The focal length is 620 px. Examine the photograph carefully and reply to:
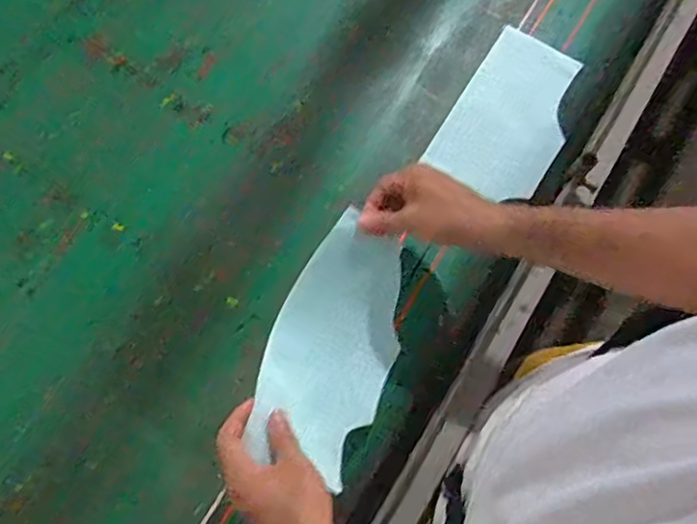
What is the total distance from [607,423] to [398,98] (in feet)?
1.711

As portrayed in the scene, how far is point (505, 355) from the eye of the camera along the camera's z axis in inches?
27.78

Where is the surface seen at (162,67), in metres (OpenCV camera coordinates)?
(-0.231, -0.240, 0.773)

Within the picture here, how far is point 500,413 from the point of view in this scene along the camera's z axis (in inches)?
24.42

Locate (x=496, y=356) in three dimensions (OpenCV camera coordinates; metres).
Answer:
(0.168, 0.108, 0.708)

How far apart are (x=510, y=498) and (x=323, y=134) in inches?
19.84

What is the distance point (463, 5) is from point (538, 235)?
15.47 inches

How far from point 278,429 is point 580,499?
0.287m

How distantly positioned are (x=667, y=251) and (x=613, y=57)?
0.657 metres

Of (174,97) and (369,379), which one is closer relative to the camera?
(369,379)

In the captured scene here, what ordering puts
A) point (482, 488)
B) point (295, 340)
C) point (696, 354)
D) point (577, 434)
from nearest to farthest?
point (696, 354)
point (577, 434)
point (482, 488)
point (295, 340)

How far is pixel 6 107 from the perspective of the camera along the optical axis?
770 millimetres

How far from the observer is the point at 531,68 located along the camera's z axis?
77.7 centimetres

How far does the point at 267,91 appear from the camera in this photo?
0.798 m

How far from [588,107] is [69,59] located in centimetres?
86.4

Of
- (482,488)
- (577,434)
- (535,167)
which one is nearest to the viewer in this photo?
(577,434)

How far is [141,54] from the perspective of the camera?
775mm

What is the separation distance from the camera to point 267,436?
556 millimetres

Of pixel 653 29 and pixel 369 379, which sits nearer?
pixel 369 379

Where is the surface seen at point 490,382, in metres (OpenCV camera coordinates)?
(0.160, 0.136, 0.705)

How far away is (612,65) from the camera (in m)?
1.061

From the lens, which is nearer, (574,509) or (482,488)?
(574,509)

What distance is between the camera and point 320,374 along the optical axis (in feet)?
2.023
